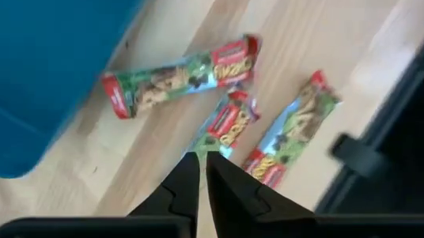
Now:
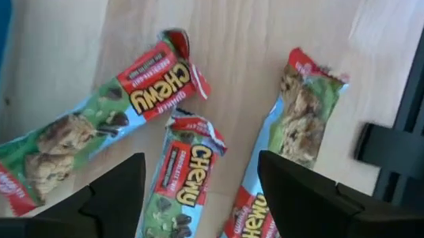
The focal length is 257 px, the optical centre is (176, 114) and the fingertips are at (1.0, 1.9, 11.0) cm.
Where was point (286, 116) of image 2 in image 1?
[300, 110]
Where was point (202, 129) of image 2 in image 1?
[247, 102]
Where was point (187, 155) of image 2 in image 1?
[234, 114]
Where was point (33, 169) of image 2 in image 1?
[142, 92]
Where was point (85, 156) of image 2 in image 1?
[173, 95]
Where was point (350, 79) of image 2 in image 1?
[344, 99]
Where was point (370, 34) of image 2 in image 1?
[364, 77]
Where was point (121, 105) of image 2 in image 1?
[208, 70]
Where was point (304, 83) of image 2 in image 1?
[317, 93]
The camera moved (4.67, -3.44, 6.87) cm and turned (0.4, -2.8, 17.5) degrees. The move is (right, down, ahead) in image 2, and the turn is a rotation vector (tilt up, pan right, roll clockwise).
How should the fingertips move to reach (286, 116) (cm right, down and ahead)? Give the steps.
In image 1: (300, 110)
Lens distortion: small
Without the rotation = (300, 110) rotated by (-0.4, 2.8, -17.5) degrees = (309, 72)
Parallax in y = 72 - 116 = -44 px
Pixels from centre = 72 - 114 = -42 px
Depth = (focal length × move down - pixels from centre × move ahead) / parallax = (257 × (-3.44) - (-42) × 6.87) / (-44) = (-884.08 - (-288.54)) / (-44) = -595.54 / (-44) = 13.5 cm
Right of the camera = (x - centre x) × depth / focal length = (286 - 176) × 13.5 / 257 = 5.8 cm
Down from the camera = (y - centre y) × depth / focal length = (116 - 114) × 13.5 / 257 = 0.1 cm
From the fingertips = (right, down, depth) - fingertips = (5.8, 0.1, 13.5) - (1.0, 1.9, 11.0) = (4.8, -1.8, 2.5) cm
Would the fingertips close on that exact spot? no
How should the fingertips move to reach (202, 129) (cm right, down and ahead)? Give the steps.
In image 1: (247, 102)
Lens distortion: small
Without the rotation = (247, 102) rotated by (-0.4, 2.8, -17.5) degrees = (254, 81)
Parallax in x = 254 - 202 = 52 px
Pixels from centre = 254 - 176 = 78 px
Depth = (focal length × move right - pixels from centre × move ahead) / parallax = (257 × 4.67 - 78 × 6.87) / 52 = (1200.19 - 535.86) / 52 = 664.33 / 52 = 12.8 cm
Right of the camera = (x - centre x) × depth / focal length = (202 - 176) × 12.8 / 257 = 1.3 cm
Down from the camera = (y - centre y) × depth / focal length = (129 - 114) × 12.8 / 257 = 0.7 cm
From the fingertips = (right, down, depth) - fingertips = (1.3, 0.7, 12.8) - (1.0, 1.9, 11.0) = (0.3, -1.2, 1.8) cm
Would the fingertips close on that exact spot? no
